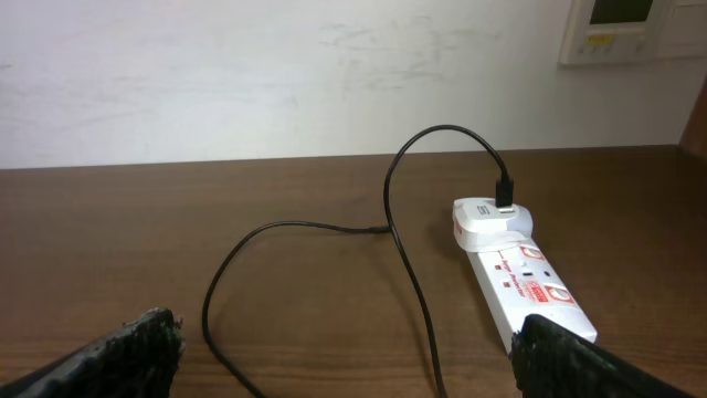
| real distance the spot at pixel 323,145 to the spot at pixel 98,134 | 39 cm |
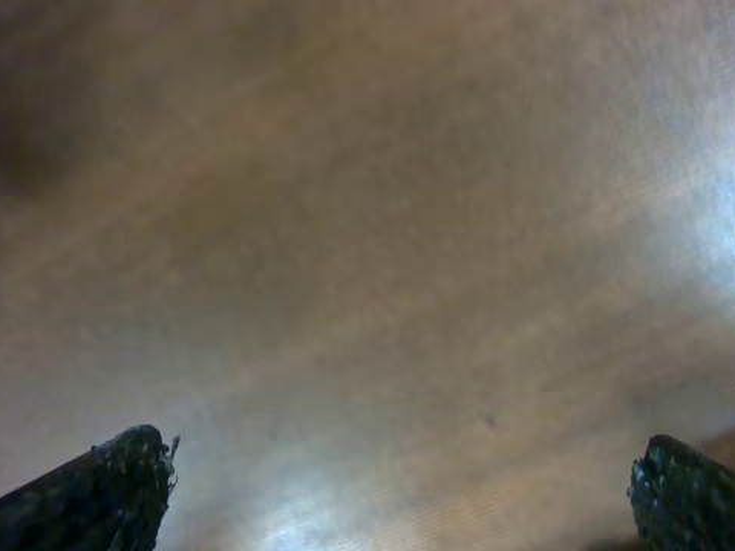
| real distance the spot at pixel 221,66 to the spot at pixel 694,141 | 18 cm |
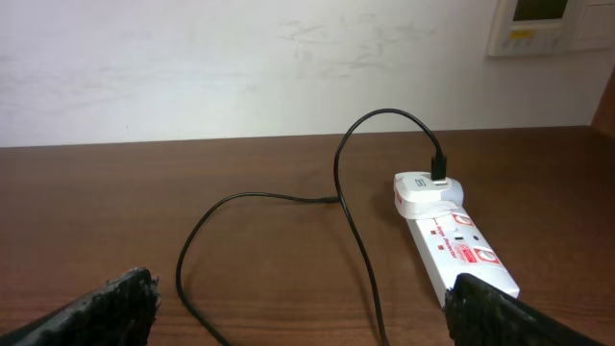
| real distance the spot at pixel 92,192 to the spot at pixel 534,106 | 79 cm |
